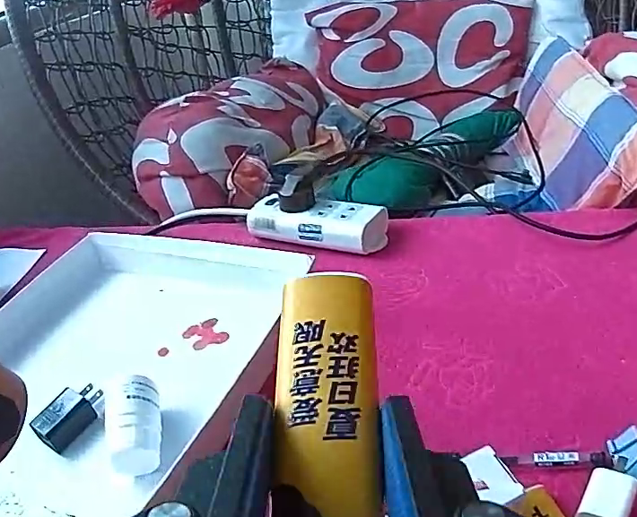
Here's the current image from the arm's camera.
Estimate how far the surface at (47,44) lies from the surface at (606,103) in the physical scene.
671 mm
The yellow lighter at (328,397) is it farther from camera than the surface at (240,281)? Answer yes or no.
no
Distance from the yellow lighter at (328,397) to the surface at (489,94)?
797 mm
